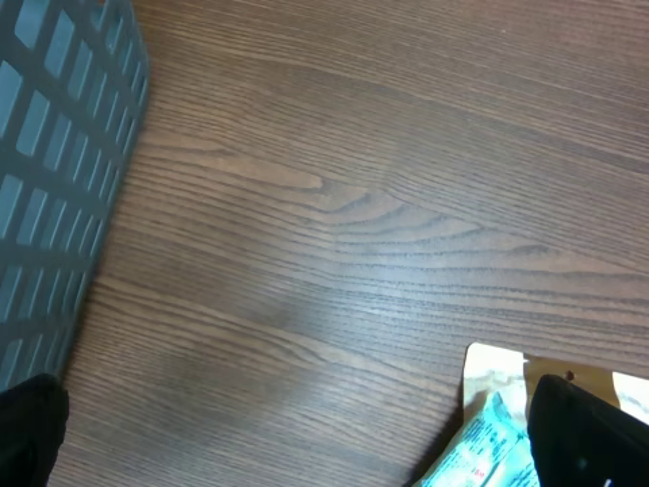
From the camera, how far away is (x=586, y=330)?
1.175ft

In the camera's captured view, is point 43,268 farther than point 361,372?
No

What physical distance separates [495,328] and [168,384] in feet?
0.834

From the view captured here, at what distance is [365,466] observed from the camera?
0.328 m

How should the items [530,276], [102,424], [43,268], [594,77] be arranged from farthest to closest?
[594,77] > [530,276] > [102,424] > [43,268]

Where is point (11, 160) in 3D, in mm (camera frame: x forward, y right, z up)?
(172, -130, 35)

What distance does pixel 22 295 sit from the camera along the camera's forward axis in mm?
212

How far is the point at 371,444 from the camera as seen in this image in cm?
33.0

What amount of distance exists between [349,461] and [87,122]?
0.288 meters

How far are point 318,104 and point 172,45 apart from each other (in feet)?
0.430

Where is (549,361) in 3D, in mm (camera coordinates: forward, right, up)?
(351, 173, -91)

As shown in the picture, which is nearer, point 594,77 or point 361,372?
point 361,372

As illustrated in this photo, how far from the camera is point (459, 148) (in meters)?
0.367

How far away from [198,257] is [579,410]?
0.961 ft

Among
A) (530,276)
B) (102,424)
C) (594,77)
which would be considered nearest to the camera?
(102,424)

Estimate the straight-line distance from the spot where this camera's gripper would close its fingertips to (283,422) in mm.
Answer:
253

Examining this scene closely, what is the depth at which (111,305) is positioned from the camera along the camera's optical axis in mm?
323

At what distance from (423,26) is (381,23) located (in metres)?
0.036

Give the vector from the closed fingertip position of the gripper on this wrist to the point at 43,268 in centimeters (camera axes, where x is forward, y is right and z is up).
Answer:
(13.2, -14.4, 2.0)

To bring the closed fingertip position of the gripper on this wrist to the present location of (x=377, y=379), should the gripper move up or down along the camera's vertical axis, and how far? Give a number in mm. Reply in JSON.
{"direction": "down", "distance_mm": 69}

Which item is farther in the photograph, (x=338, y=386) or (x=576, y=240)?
(x=576, y=240)

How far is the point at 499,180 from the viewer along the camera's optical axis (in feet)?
1.203

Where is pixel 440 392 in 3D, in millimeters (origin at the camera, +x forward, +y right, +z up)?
(340, 87, -113)

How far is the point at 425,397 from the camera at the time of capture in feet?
1.111

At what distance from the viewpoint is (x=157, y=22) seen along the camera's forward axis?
35.6cm

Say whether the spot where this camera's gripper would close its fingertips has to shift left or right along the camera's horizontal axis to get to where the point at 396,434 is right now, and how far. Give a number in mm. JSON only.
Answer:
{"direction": "right", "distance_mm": 62}

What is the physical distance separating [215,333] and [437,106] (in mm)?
256
